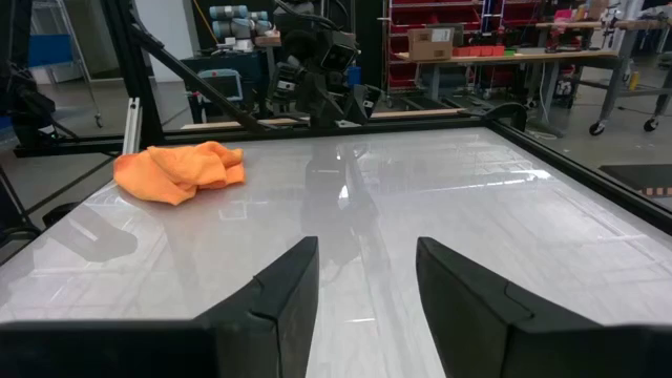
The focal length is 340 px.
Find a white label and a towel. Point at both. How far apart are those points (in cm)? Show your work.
White label: at (439, 33), depth ≈ 298.2 cm
Towel: at (162, 174), depth ≈ 47.5 cm
Gap in the image plane ≈ 177.9 cm
Depth gap = 298.2 − 47.5 = 250.7 cm
Straight-line distance = √(gap in the image plane² + depth gap²) = √(177.9² + 250.7²) = 307.4 cm
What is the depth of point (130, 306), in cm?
30.5
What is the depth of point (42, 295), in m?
0.32
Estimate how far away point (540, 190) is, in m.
0.47
